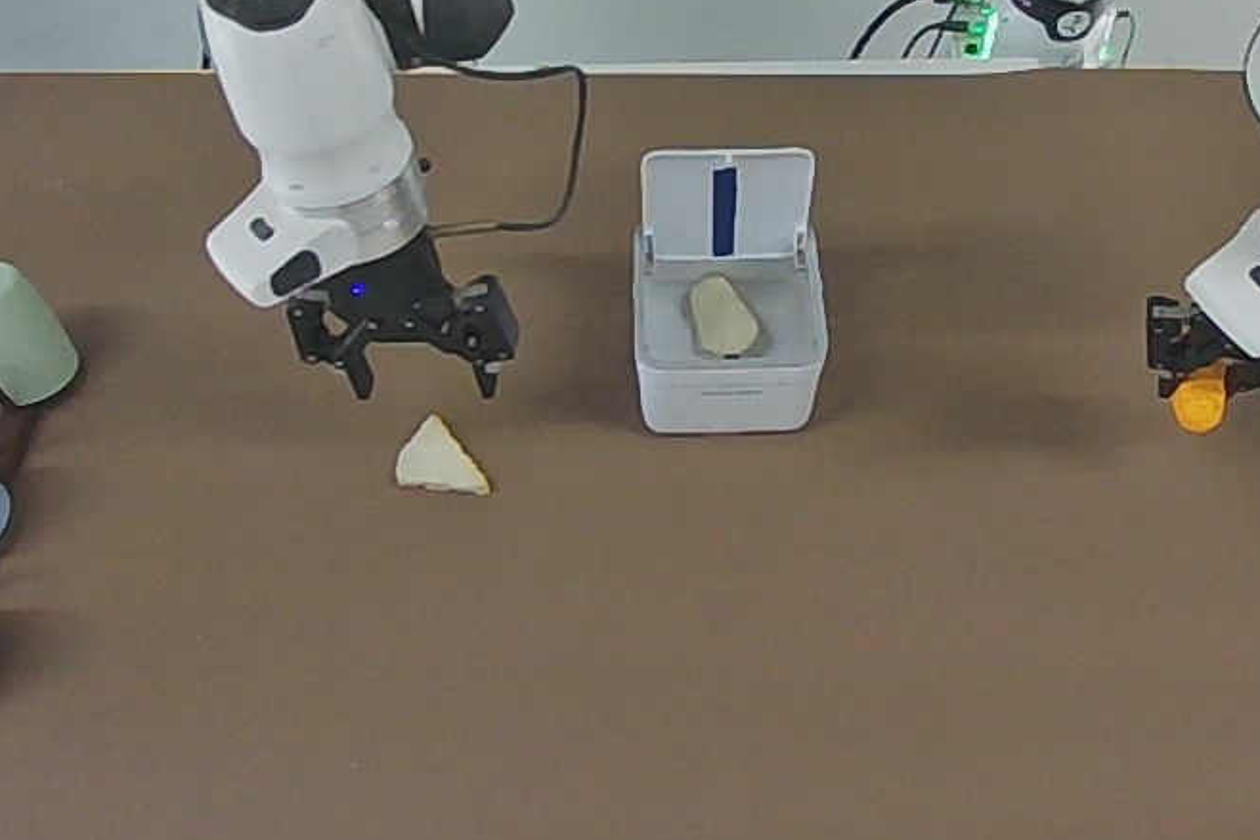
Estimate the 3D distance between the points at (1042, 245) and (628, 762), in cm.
60.2
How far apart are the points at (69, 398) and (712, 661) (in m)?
0.585
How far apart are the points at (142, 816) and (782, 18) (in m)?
1.572
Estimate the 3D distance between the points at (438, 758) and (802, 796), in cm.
25.9
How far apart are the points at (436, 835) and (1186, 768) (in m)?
0.531
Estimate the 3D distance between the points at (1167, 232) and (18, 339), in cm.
101.6
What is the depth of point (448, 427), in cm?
97.9
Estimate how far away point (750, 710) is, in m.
0.859
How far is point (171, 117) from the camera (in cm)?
119.2
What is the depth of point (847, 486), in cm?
96.5
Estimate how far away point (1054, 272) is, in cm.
109.8
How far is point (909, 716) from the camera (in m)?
0.858
